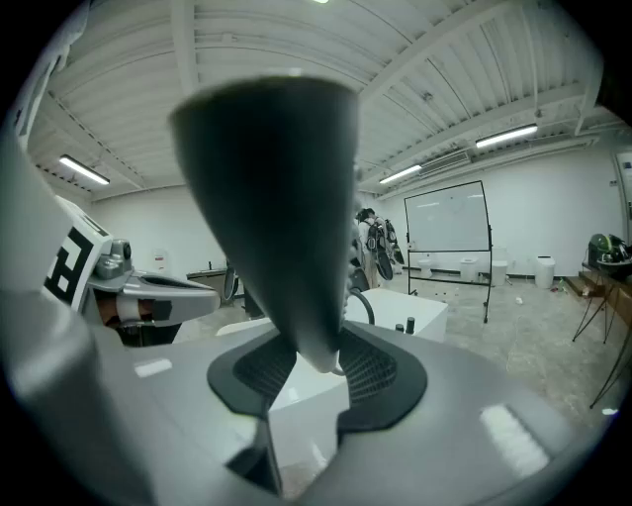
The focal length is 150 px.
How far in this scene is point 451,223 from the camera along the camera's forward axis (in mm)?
1544

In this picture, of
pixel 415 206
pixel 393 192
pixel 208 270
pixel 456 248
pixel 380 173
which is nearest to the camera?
pixel 456 248

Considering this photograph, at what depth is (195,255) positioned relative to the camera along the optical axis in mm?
2676

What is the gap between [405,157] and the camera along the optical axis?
2417mm

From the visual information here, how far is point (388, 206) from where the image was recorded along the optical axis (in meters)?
4.37

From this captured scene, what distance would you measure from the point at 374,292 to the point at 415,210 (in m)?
1.53

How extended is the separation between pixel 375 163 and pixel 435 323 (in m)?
3.09

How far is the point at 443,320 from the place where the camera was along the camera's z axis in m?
0.79

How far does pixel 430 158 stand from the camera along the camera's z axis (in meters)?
2.51

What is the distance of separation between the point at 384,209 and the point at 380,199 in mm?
371

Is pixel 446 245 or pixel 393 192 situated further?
pixel 393 192

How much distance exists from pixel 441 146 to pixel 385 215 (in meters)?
2.81

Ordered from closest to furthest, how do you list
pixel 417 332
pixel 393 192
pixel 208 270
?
pixel 417 332 → pixel 208 270 → pixel 393 192

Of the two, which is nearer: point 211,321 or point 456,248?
point 456,248

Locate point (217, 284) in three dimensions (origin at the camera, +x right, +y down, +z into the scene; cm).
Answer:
(-183.7, 59.5, 247.5)

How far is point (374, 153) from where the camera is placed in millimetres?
2596

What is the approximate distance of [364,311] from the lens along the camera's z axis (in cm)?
101.4

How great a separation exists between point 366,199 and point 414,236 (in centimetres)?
279.8

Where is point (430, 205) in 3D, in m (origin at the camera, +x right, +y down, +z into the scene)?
(1.624, -0.667, 1.750)

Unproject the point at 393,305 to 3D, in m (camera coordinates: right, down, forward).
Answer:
(0.575, 0.395, 1.015)

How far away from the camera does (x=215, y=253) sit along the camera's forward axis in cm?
285.6

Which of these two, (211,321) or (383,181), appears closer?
(211,321)
